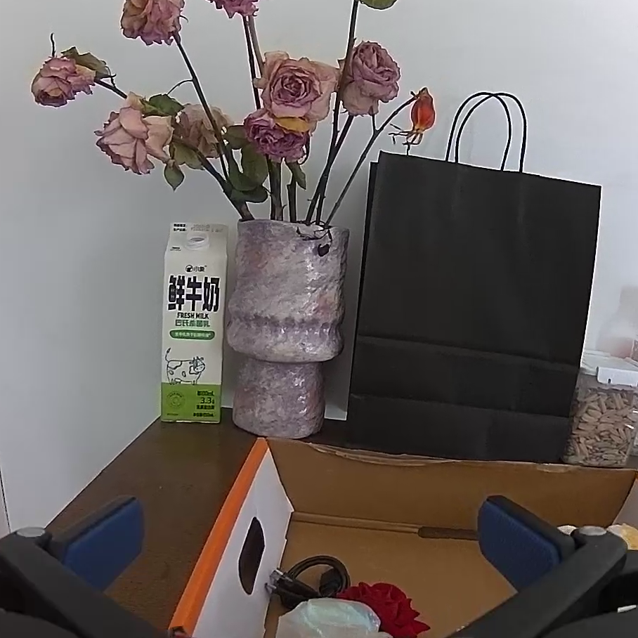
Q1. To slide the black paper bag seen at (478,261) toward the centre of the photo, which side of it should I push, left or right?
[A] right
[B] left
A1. A

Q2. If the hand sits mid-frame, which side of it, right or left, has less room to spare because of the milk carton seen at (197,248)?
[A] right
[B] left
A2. B

